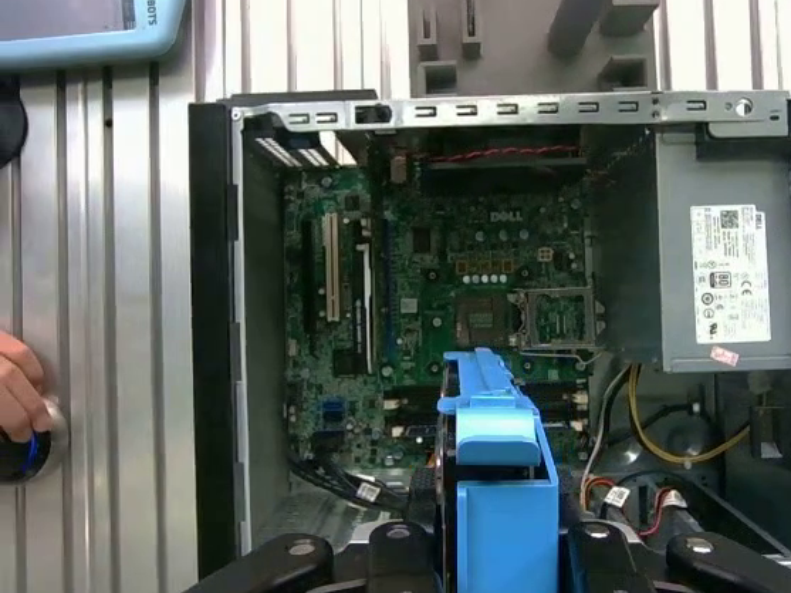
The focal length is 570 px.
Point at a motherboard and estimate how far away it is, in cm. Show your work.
Pixel: (405, 272)
Edge pixels: (287, 314), (596, 310)
Size in the image = √((596 - 287)² + (314 - 310)²) = 309 px
Actual size ≈ 24.5 cm
Depth = focal length × actual size / size in the image = 570 × 24.5 / 309 = 45.2 cm
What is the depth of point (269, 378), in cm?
40.7
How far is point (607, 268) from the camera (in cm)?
42.6
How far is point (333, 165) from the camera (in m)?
0.454
